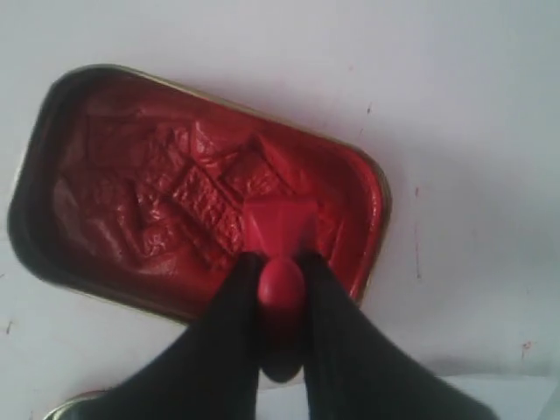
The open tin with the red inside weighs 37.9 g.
quick q: point (309, 149) under 40 centimeters from the cam? (Y/N) -> Y
What's the depth of the ink paste near (158, 201) in this frame? -> 17.1 centimeters
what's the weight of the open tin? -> The open tin weighs 37.9 g.
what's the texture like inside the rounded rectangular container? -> It's uneven and creased, with raised ridges and pressed-in marks.
Judging from the image, how far is the ink paste near (158, 201) from the point near (280, 282)? -> 8.6 centimeters
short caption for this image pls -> Gripper over an open red-filled tin
distance camera the point near (280, 282) -> 10.1 centimeters
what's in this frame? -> A wrist or gripper camera looks down at an open rounded rectangular tin with a wrinkled red inside on a pale surface, with dark gripper fingers and a red object at the bottom.
